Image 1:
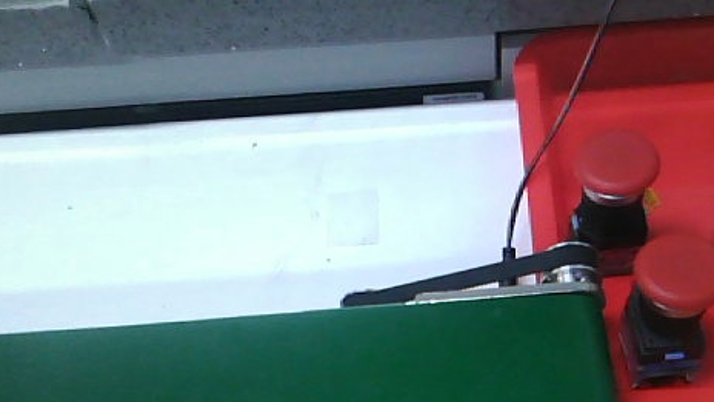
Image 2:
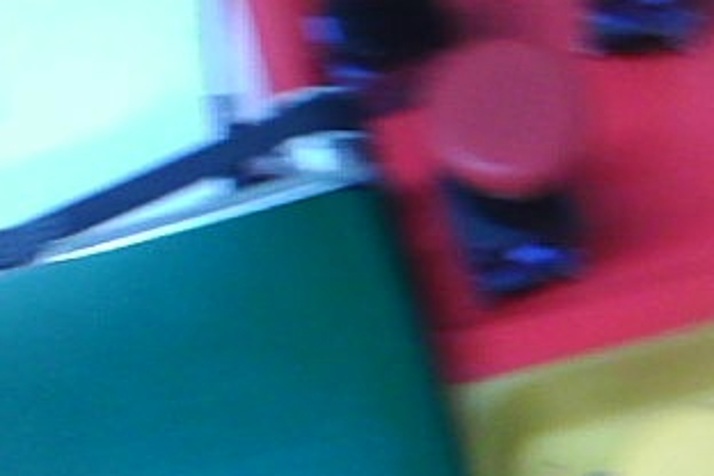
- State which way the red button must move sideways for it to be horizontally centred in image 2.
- left
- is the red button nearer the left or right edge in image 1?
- right
